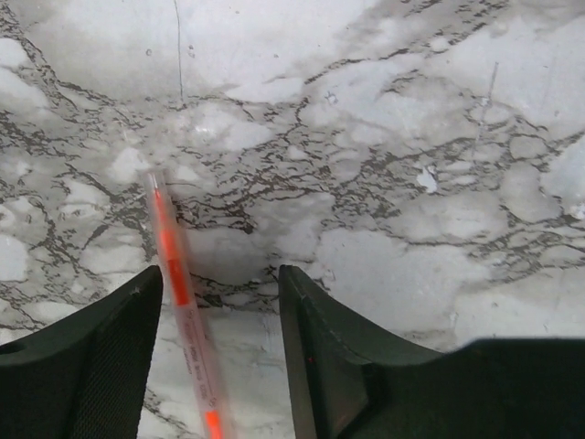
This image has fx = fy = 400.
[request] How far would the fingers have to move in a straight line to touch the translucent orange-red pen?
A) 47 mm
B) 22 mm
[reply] A
